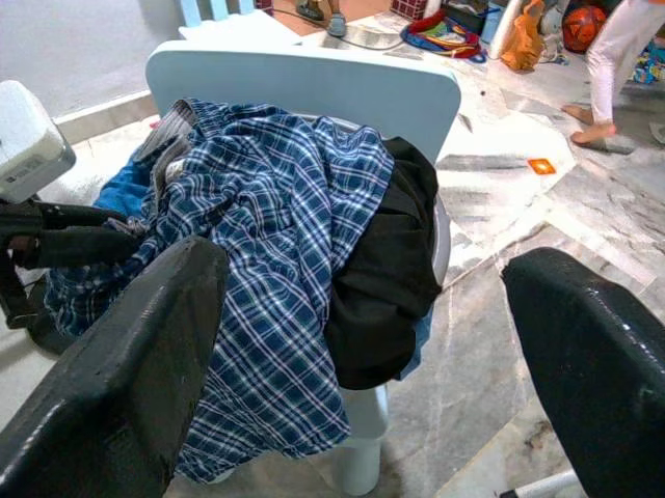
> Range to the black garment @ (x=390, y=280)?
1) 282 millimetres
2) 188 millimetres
1) 282 millimetres
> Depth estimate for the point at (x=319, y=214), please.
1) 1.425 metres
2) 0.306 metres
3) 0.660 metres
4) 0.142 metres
2) 0.306 metres
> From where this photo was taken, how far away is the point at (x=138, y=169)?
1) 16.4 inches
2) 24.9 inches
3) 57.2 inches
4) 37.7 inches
1) 16.4 inches
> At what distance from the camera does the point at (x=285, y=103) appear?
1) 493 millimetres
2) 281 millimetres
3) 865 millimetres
1) 493 millimetres
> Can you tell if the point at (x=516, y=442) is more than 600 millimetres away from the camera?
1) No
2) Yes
2) Yes
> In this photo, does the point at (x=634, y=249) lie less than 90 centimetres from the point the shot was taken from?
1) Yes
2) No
2) No
